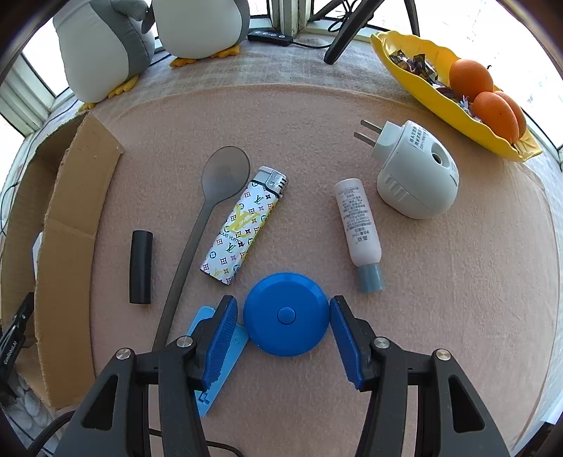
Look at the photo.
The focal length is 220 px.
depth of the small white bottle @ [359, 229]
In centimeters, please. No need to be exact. Approximately 12 cm
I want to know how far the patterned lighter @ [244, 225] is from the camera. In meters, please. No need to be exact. Approximately 0.13 m
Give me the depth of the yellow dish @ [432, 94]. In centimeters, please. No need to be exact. Approximately 12 cm
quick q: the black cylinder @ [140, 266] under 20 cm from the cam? Yes
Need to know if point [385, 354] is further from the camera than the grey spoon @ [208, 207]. No
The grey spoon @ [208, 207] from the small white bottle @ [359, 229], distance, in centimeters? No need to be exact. Approximately 10 cm
